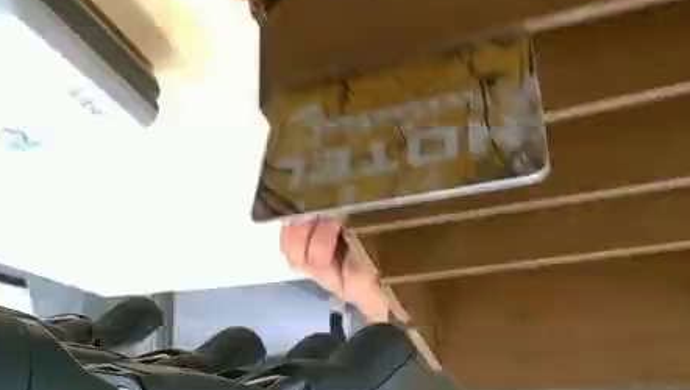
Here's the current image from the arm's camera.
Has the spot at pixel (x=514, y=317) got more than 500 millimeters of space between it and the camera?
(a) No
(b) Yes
(a) No
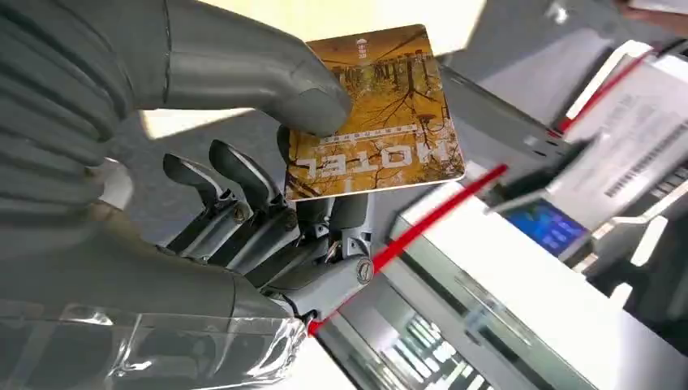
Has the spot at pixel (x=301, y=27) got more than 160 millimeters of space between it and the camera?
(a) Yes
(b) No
(a) Yes
